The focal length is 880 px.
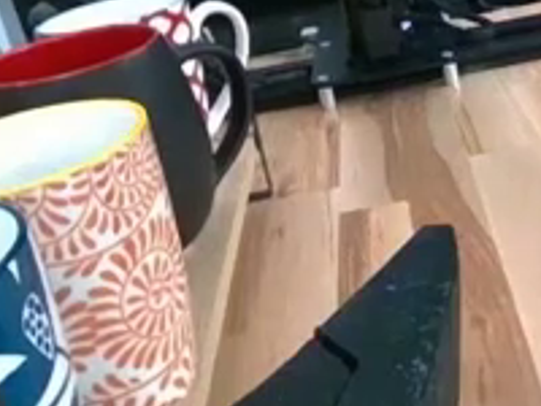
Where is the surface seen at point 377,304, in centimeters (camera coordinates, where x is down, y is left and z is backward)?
(0.9, -1.0, -8.3)

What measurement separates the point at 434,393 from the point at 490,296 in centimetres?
37.4

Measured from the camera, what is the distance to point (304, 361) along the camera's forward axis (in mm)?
73

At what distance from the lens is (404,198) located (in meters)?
0.55

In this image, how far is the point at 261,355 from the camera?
43.8 cm

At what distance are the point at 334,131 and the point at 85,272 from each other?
0.40 metres

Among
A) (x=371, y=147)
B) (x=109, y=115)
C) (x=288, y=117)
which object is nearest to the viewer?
(x=109, y=115)

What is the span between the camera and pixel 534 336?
39.3 centimetres

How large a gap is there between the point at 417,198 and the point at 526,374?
0.629 feet

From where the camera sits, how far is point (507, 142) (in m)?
0.59

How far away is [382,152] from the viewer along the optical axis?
24.53 inches

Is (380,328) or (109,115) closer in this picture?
(380,328)

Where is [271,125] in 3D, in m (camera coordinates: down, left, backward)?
(-0.064, -0.004, -0.733)

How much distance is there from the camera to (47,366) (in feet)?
0.82

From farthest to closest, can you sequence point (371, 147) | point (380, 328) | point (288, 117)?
point (288, 117) > point (371, 147) > point (380, 328)

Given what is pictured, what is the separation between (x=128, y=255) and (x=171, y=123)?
0.379ft

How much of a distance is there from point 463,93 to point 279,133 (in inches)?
5.96

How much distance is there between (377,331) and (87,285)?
0.800 feet

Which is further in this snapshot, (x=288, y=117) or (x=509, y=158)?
(x=288, y=117)

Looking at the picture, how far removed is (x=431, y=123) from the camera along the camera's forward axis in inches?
25.78

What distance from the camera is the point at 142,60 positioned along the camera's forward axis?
0.40 metres

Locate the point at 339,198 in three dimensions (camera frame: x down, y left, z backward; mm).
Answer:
(-3, -46, -576)

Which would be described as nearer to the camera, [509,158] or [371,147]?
[509,158]
